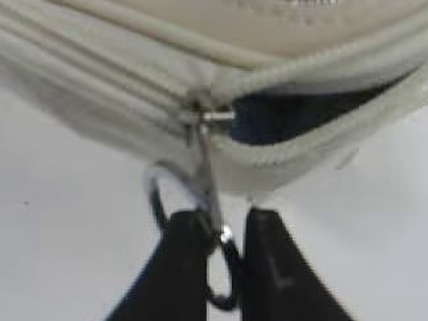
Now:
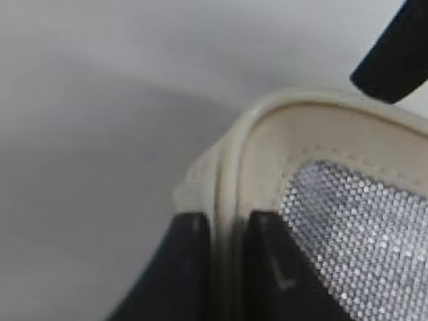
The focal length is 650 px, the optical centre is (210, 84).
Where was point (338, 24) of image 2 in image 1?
out of view
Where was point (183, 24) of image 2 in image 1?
out of view
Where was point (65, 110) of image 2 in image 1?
out of view
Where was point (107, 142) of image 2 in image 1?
out of view
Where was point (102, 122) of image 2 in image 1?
out of view
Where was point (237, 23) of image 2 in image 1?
out of view
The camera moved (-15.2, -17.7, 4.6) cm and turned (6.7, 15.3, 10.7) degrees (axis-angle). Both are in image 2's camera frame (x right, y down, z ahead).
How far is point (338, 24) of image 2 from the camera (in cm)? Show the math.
Match in image 1: out of view, so can't triangulate
Depth by eye ≈ 31.6 cm
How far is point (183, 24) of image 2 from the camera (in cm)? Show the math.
Match in image 1: out of view, so can't triangulate
Depth by eye ≈ 30.8 cm
